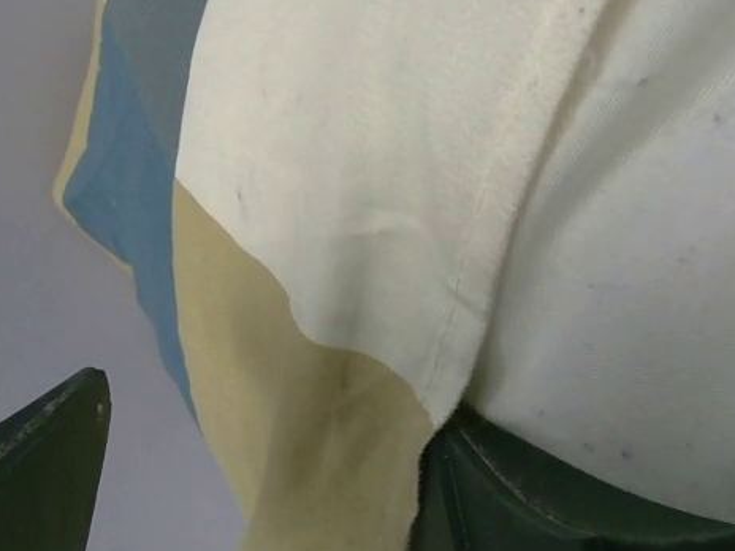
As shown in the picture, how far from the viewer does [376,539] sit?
0.426 feet

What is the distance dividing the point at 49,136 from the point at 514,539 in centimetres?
38.5

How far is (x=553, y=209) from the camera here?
94 millimetres

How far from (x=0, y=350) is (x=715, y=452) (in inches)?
16.00

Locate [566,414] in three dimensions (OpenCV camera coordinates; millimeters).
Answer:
(28, 20, 101)

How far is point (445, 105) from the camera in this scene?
0.331ft

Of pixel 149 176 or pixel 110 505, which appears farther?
pixel 110 505

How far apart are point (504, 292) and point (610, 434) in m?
0.024

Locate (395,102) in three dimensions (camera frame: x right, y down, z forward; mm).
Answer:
(4, -27, 108)

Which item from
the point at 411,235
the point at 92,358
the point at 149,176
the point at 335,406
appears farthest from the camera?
the point at 92,358

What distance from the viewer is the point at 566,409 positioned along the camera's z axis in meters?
0.101

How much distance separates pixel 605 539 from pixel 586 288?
0.044m

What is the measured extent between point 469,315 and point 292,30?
0.204 ft

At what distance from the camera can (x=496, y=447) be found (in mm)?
100

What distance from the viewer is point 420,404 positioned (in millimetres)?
116

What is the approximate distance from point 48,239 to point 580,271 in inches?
14.81

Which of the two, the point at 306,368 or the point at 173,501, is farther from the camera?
the point at 173,501

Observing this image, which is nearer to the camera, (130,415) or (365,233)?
(365,233)

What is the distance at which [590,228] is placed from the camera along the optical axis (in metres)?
0.093

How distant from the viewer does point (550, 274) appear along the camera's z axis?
0.098 m

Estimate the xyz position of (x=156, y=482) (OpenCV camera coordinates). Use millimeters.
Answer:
(-154, 151, 479)

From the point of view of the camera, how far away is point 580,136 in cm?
8.9

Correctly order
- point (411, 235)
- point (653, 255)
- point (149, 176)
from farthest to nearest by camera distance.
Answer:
point (149, 176), point (411, 235), point (653, 255)
